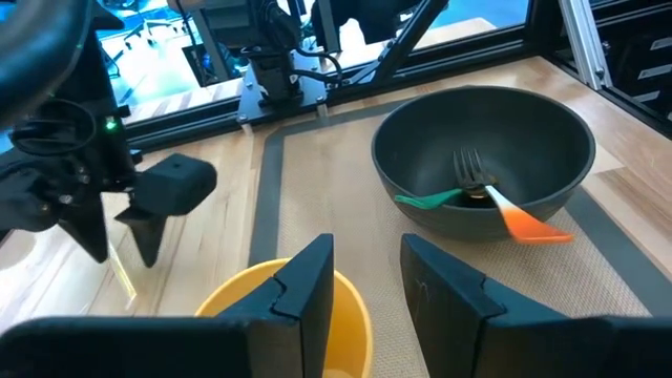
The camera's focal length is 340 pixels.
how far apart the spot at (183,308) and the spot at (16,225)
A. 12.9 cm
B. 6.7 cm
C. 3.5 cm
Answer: A
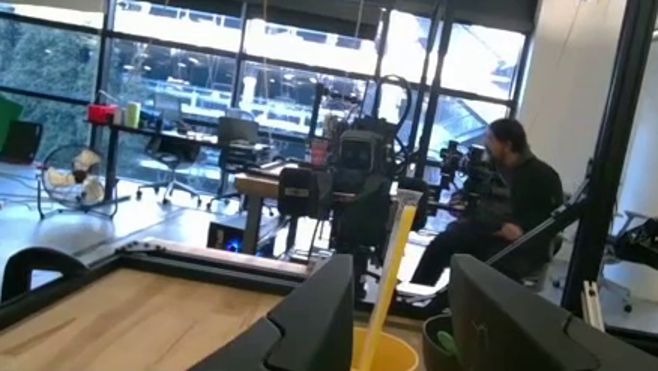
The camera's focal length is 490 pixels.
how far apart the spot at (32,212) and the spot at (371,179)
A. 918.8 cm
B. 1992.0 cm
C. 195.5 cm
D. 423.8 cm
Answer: D
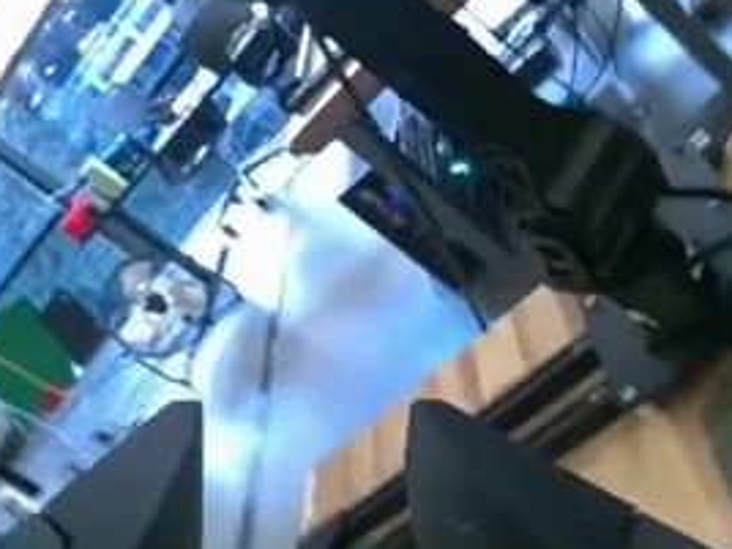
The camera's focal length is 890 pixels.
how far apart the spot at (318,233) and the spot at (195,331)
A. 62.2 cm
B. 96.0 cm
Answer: B
